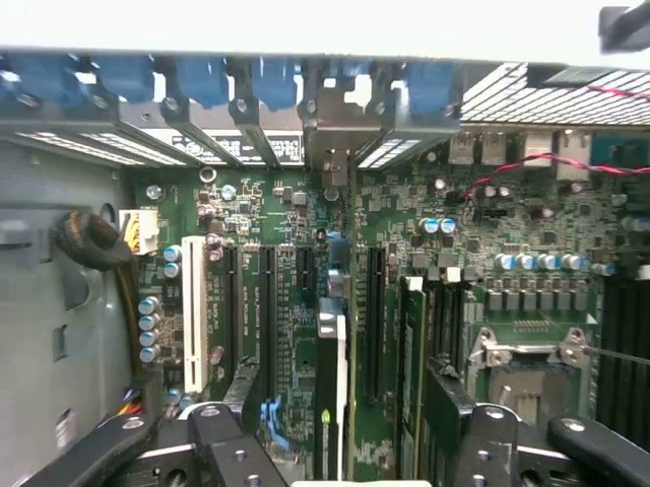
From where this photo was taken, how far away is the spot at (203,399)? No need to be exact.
9 inches

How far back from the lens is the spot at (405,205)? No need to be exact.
9 inches

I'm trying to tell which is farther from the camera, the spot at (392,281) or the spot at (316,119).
the spot at (392,281)

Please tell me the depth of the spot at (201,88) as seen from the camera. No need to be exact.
4 inches

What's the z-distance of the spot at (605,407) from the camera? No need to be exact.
10 inches

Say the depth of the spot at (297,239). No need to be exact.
9 inches

